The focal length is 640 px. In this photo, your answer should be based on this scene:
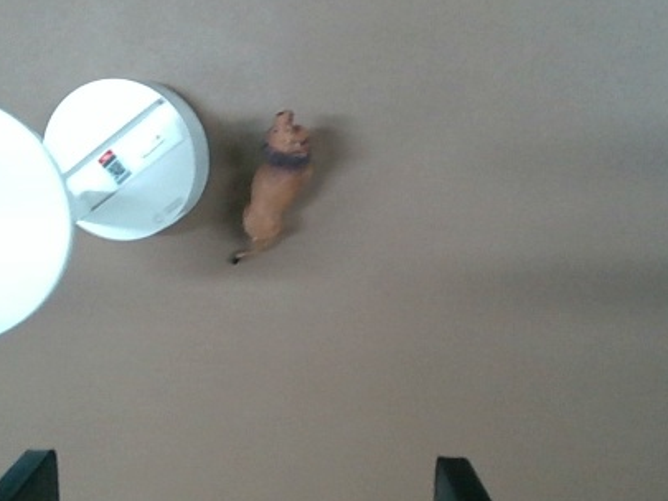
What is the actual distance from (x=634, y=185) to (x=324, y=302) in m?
0.238

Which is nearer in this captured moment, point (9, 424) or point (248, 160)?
point (248, 160)

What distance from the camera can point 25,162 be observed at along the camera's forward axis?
0.282 meters

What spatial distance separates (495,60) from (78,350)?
404 millimetres

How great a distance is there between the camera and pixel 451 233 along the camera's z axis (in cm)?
48.1

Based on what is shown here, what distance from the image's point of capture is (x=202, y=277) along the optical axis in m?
0.507

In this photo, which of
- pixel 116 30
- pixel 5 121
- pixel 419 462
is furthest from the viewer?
pixel 419 462

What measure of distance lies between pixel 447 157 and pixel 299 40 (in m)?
0.136

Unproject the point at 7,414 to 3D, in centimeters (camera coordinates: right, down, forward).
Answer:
(-29.5, 14.8, 55.5)

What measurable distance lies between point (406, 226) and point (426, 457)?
192 mm

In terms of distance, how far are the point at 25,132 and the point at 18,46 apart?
0.794ft

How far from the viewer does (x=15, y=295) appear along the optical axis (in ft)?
0.939

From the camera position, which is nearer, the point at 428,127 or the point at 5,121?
the point at 5,121

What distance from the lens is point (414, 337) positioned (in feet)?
1.647

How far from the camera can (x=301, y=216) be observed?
488 millimetres

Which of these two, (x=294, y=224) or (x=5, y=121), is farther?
(x=294, y=224)

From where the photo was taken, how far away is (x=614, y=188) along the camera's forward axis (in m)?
0.463

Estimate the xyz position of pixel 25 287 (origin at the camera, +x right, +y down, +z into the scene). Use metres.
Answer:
(-0.143, 0.017, 0.287)

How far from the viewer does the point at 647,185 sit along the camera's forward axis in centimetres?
46.1

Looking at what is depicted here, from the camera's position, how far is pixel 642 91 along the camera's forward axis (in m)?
0.447

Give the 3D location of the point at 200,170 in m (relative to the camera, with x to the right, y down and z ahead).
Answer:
(-0.098, -0.059, 0.464)

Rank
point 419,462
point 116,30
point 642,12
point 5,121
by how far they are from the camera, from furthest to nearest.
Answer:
point 419,462 > point 116,30 > point 642,12 > point 5,121

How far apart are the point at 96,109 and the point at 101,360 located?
215 mm
